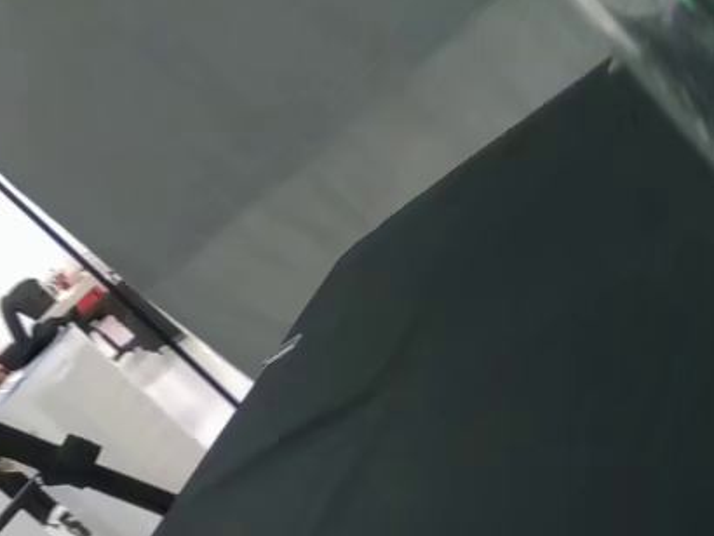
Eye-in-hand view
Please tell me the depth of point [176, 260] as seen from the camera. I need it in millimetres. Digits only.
2212
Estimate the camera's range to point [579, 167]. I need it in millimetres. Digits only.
679
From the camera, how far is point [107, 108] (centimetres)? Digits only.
207.5
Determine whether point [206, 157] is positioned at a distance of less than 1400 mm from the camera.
no
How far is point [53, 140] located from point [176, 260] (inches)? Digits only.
13.8
